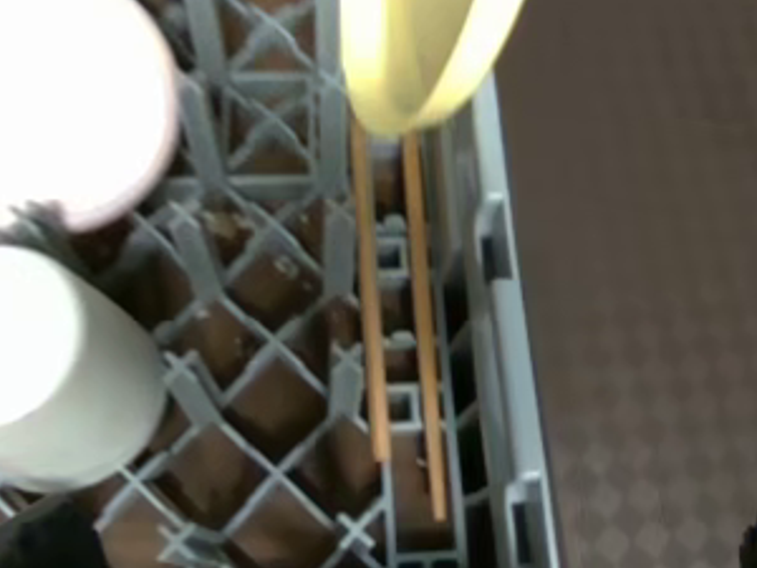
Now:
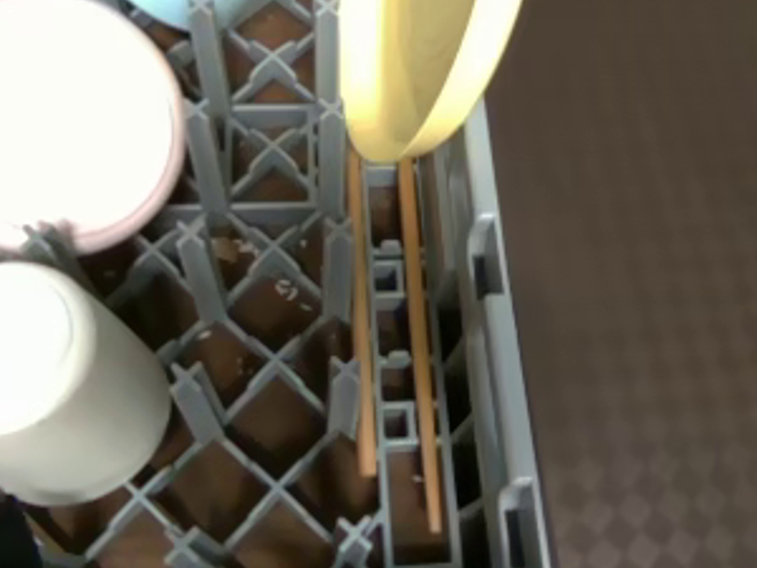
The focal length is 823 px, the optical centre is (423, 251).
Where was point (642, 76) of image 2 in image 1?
[657, 43]
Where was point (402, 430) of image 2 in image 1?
[406, 413]
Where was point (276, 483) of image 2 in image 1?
[275, 469]
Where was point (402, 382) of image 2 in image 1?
[406, 364]
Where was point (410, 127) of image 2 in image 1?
[415, 98]
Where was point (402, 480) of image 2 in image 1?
[405, 464]
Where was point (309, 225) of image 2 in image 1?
[309, 202]
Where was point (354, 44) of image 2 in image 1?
[357, 13]
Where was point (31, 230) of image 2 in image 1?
[19, 212]
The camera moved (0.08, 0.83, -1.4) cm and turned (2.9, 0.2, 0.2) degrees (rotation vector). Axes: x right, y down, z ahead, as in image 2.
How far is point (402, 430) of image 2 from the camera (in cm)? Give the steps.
Match in image 1: (406, 413)
Lens distortion: small
Corrected for the turn = (406, 413) rotated by (-2.9, -0.2, -0.2) degrees = (404, 457)
Parallax in y = 457 - 430 = 27 px
Pixels from centre = 457 - 251 = 206 px
Depth = (focal length * move down - pixels from centre * move ahead) / parallax = (823 * 0.83 - 206 * (-1.4)) / 27 = (683.09 - (-288.4)) / 27 = 971.49 / 27 = 36.0 cm
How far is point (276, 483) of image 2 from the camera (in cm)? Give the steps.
Match in image 1: (275, 469)
Lens distortion: small
Corrected for the turn = (275, 469) rotated by (-2.9, -0.2, -0.2) degrees = (271, 515)
Parallax in y = 515 - 483 = 32 px
Pixels from centre = 515 - 251 = 264 px
Depth = (focal length * move down - pixels from centre * move ahead) / parallax = (823 * 0.83 - 264 * (-1.4)) / 32 = (683.09 - (-369.6)) / 32 = 1052.69 / 32 = 32.9 cm
